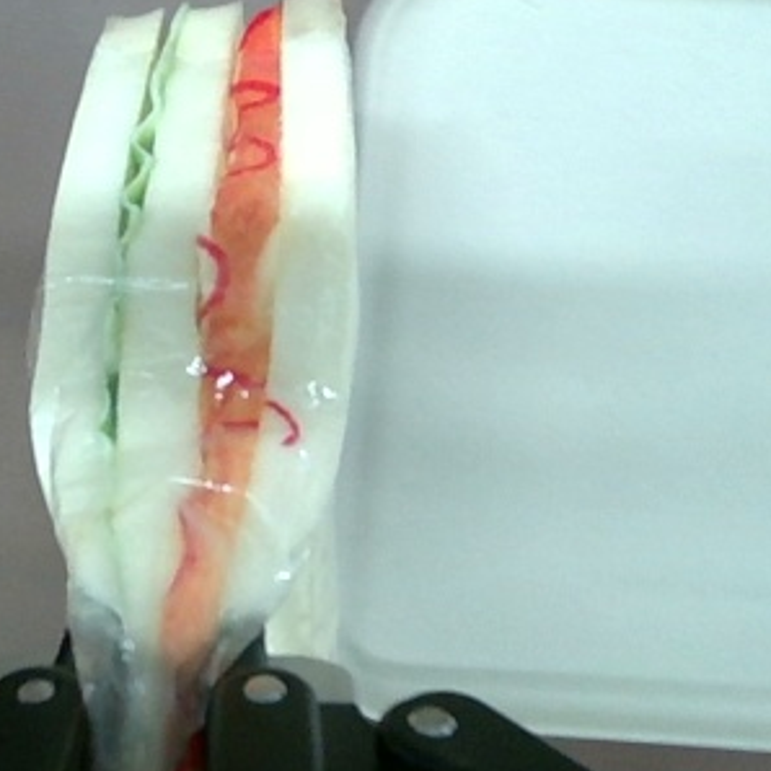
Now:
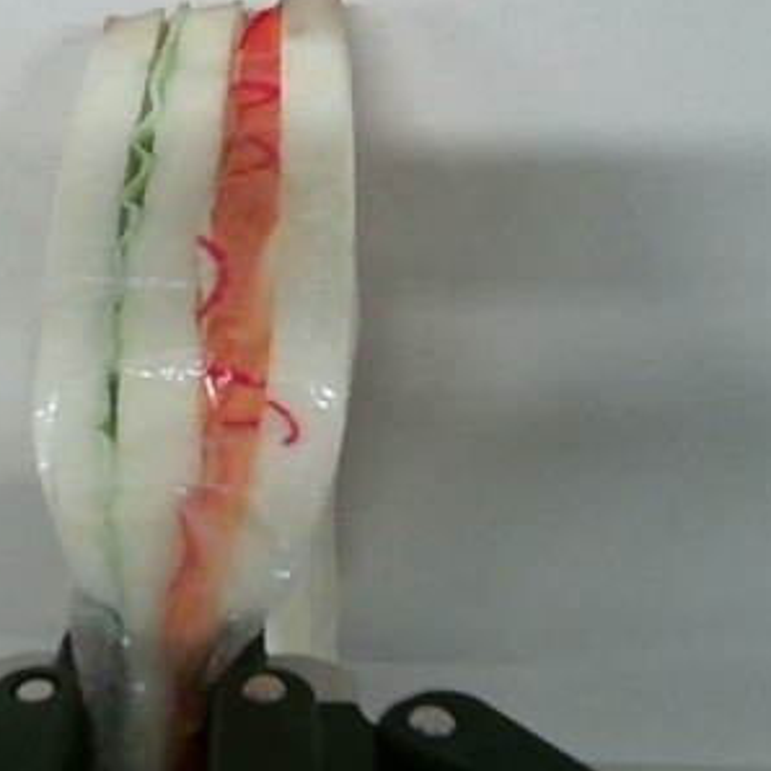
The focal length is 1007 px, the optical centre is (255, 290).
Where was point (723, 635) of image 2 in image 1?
out of view
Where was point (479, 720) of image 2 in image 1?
on the gripper
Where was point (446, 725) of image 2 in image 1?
on the gripper
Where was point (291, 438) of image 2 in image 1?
moved
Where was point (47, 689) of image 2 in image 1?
on the gripper
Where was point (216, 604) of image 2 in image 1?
moved
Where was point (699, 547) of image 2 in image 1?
out of view
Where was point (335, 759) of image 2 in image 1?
on the gripper
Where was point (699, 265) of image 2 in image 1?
out of view
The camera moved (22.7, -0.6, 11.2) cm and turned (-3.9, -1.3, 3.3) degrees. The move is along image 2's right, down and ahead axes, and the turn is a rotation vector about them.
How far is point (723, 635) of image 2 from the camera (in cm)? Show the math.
Same point in image 1: out of view, so can't triangulate
Depth ≈ 23.7 cm
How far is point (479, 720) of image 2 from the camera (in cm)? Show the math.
Same point in image 1: it moves with the camera, so can't triangulate
Depth ≈ 11.0 cm
